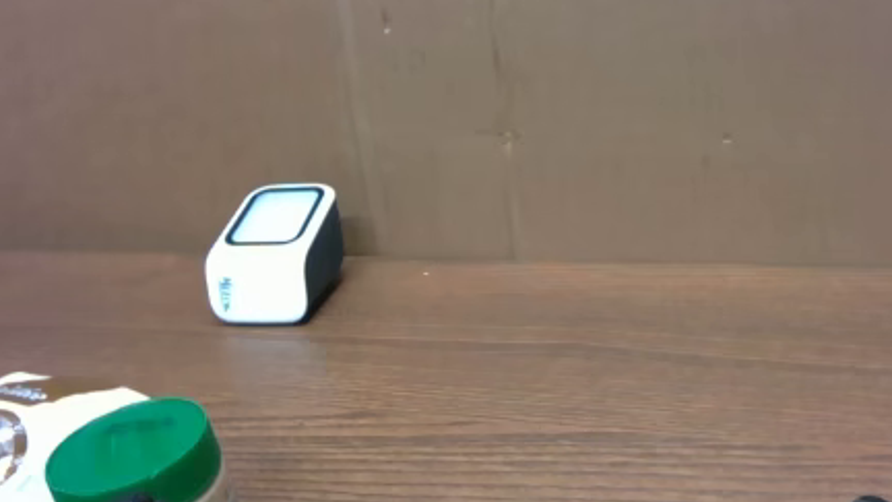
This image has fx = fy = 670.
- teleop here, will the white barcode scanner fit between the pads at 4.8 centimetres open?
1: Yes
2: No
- 2
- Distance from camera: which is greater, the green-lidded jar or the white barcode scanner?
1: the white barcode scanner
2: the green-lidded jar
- 1
